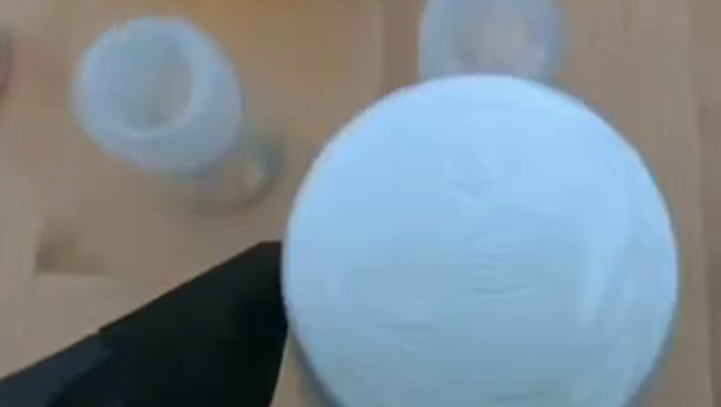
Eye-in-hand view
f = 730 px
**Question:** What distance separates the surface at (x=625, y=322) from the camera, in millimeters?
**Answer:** Approximately 84 mm.

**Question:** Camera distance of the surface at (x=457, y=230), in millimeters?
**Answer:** It's about 87 mm away.

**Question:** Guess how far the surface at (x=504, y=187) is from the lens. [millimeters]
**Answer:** About 87 mm from the camera.

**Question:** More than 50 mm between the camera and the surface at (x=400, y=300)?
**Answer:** Yes.

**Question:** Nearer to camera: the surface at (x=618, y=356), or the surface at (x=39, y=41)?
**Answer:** The surface at (x=618, y=356) is nearer.

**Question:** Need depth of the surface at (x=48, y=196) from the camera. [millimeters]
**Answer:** 215 mm from the camera.

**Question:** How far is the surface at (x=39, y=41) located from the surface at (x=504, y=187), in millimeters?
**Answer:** ~183 mm

